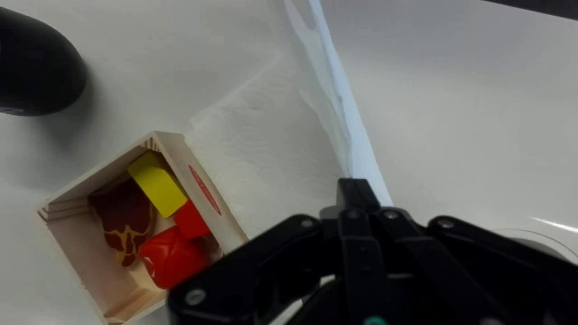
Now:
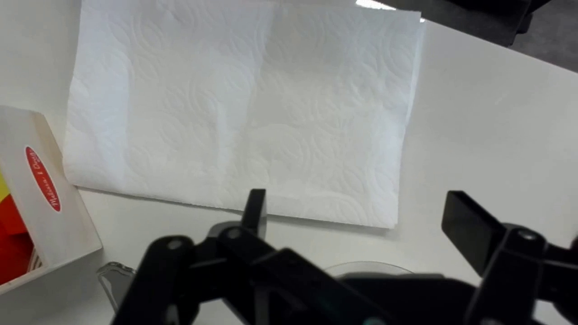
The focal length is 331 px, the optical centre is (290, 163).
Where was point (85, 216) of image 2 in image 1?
[233, 217]
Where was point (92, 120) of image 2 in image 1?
[227, 135]
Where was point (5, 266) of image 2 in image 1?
[190, 264]
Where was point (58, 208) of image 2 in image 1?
[220, 213]
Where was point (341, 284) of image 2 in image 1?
on the gripper
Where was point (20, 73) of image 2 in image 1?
[159, 102]
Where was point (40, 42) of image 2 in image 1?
[173, 73]
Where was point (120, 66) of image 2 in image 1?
[245, 85]
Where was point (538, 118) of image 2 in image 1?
out of view
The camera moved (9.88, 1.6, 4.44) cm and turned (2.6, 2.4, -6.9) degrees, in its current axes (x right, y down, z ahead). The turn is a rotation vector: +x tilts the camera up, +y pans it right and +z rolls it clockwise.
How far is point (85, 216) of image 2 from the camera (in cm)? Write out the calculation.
In image 1: (233, 217)
Lens distortion: small
With the camera's turn undone = (233, 217) rotated by (-2.6, -2.4, 6.9) degrees = (211, 225)
Shift in x = 211 − 85 = 126 px
Pixels from centre = 211 − 290 = -79 px
Depth = (focal length × move right − pixels from centre × move ahead) ÷ shift = (331 × 9.88 − (-79) × 4.44) ÷ 126 = (3270.28 − (-350.76)) ÷ 126 = 3621.04 ÷ 126 = 28.7 cm
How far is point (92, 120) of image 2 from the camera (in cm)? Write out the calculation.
In image 1: (227, 135)
Lens distortion: small
With the camera's turn undone = (227, 135) rotated by (-2.6, -2.4, 6.9) degrees = (216, 142)
Shift in x = 216 − 92 = 124 px
Pixels from centre = 216 − 290 = -74 px
Depth = (focal length × move right − pixels from centre × move ahead) ÷ shift = (331 × 9.88 − (-74) × 4.44) ÷ 124 = (3270.28 − (-328.56)) ÷ 124 = 3598.84 ÷ 124 = 29.0 cm
